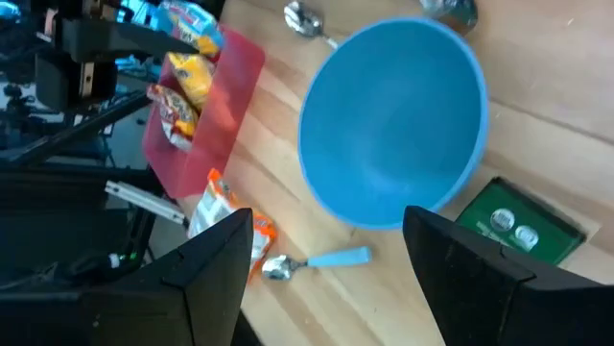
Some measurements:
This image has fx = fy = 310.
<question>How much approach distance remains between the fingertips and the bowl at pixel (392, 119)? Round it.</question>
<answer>0.18 meters</answer>
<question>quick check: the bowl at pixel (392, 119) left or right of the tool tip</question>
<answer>right</answer>
